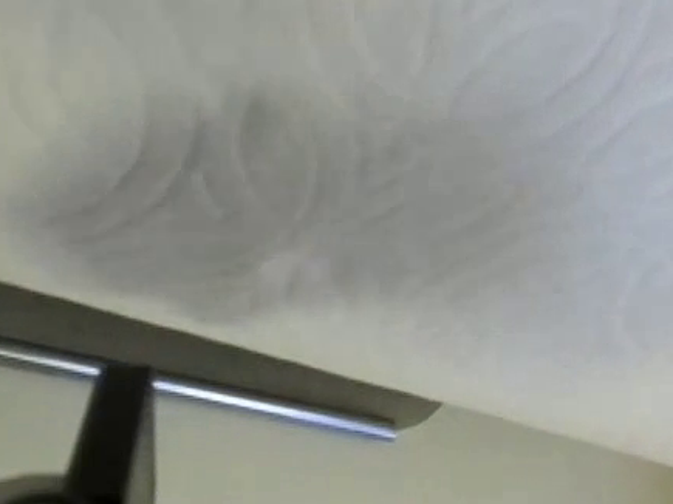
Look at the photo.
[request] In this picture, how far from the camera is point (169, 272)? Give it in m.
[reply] 0.177 meters
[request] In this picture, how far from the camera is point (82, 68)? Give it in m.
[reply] 0.148 meters
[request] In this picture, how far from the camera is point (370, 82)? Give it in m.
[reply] 0.162 meters
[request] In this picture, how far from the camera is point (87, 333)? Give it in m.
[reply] 0.250 meters
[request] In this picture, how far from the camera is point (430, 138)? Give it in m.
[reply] 0.170 meters
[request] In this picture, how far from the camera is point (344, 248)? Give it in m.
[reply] 0.181 meters
